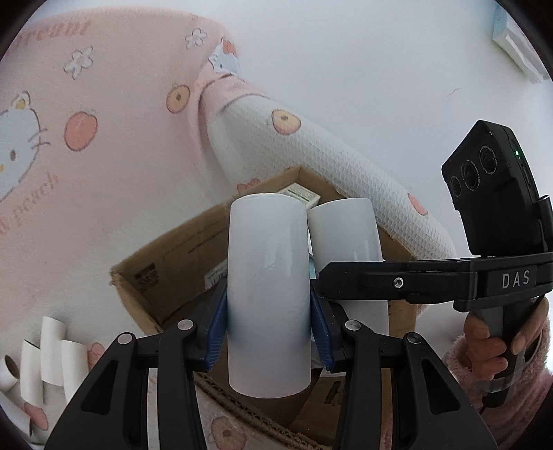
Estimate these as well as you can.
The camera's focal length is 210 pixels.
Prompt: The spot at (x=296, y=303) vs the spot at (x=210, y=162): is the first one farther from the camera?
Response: No

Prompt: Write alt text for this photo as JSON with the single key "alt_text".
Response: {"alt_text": "A black gripper holds a white roll above a brown box, with more white rolls nearby on pink and white patterned fabric."}

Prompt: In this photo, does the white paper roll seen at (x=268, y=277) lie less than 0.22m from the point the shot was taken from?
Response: Yes

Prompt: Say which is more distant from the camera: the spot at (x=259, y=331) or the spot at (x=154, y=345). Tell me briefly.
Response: It would be the spot at (x=259, y=331).

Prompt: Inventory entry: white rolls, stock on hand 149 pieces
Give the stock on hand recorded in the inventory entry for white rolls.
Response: 149 pieces

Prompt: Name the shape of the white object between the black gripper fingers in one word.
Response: Cylinder

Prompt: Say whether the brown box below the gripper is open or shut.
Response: The brown box is open.

